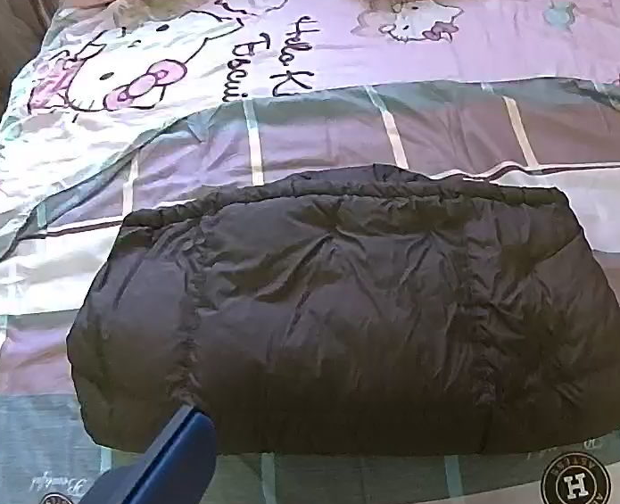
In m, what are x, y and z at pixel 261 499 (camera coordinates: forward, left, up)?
(0.567, 0.064, -0.271)

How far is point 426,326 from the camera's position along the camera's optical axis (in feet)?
1.65

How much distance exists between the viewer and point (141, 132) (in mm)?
873

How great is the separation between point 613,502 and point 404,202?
1.344ft

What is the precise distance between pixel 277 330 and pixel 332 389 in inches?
2.97

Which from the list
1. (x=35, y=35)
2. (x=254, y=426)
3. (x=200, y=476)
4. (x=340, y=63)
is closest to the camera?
(x=200, y=476)

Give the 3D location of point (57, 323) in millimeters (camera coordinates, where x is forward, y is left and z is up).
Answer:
(707, 358, -95)

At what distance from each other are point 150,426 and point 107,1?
97.7 cm

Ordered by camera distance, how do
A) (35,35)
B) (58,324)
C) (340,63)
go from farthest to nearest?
(35,35) → (340,63) → (58,324)

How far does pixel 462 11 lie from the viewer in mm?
951

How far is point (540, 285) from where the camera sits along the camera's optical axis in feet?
1.69

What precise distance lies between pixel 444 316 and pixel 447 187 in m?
0.16

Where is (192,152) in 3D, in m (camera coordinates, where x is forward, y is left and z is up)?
(0.828, 0.185, 0.151)

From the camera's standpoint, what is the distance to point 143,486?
90 mm

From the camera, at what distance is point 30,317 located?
2.368ft

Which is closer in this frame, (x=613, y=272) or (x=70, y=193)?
(x=613, y=272)

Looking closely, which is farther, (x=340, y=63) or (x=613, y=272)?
(x=340, y=63)

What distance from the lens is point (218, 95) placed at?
2.935ft

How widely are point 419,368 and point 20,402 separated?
1.764 ft

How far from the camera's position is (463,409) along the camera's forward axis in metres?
0.49

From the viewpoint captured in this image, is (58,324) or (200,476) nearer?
(200,476)

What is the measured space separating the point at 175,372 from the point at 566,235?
1.437 ft

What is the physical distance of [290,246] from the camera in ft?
1.85
